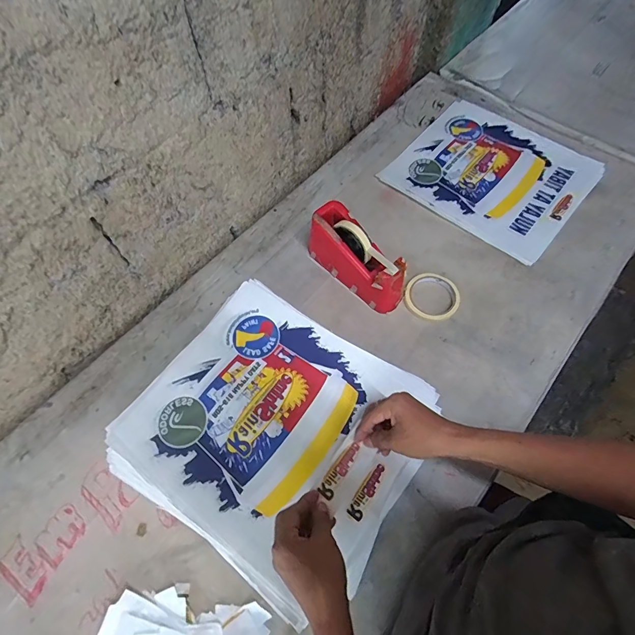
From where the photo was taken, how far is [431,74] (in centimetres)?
100.0

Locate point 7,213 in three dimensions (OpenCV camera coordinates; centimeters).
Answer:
(-35.9, -12.1, 42.7)

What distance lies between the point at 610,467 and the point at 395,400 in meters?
0.21

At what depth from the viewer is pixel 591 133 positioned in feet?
2.79

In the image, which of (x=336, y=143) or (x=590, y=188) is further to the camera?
(x=336, y=143)

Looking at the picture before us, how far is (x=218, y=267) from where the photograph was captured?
72.3 centimetres

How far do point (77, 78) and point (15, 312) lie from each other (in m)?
0.32

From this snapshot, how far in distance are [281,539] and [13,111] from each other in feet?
1.72

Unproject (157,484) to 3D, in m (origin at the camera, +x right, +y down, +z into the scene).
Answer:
(-0.220, 0.230, 0.509)

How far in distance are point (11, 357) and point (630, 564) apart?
74.7cm

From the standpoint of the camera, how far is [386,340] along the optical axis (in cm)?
65.0

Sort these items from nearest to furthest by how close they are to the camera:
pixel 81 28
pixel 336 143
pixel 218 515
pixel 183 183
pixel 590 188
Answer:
pixel 81 28 < pixel 218 515 < pixel 183 183 < pixel 590 188 < pixel 336 143

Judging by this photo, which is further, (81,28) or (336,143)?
(336,143)

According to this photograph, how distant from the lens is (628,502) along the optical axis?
34.6 cm

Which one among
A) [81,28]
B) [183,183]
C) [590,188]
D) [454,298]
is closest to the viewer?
[81,28]

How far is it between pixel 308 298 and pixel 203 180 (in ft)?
0.90

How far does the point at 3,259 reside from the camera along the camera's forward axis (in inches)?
17.81

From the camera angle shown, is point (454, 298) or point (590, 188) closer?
point (454, 298)

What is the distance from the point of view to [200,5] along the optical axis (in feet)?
1.54

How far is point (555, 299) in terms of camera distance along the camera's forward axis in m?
0.65

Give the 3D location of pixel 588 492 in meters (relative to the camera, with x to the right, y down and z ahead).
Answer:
(0.264, 0.171, 0.359)

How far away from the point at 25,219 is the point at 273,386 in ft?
1.26

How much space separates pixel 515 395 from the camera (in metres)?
0.60
